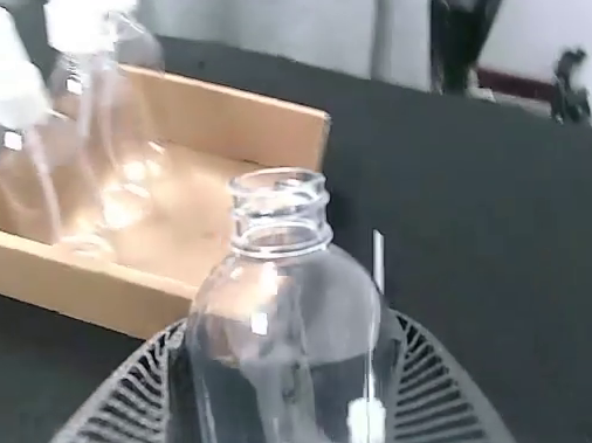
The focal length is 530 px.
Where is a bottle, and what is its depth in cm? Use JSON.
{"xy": [294, 341], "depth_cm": 10.3}
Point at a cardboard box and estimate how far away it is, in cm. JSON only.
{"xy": [219, 131], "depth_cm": 33.6}
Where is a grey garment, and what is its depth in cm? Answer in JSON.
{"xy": [355, 20], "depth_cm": 57.8}
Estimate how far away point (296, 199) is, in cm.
10.3
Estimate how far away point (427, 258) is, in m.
0.301
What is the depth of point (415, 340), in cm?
11.3
